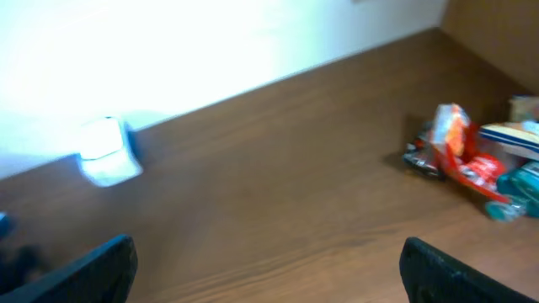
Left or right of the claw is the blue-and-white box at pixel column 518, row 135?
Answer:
Right, as far as I can tell.
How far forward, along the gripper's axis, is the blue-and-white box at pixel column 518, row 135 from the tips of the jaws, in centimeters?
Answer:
Still 26.8 cm.
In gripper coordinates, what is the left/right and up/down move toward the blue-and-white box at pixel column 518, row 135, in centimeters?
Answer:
Move 33.4 cm right and 6.1 cm down.
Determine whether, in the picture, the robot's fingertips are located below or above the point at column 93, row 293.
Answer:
The robot's fingertips appear above the point at column 93, row 293 in the picture.
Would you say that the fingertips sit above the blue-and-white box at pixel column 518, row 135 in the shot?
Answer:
No.
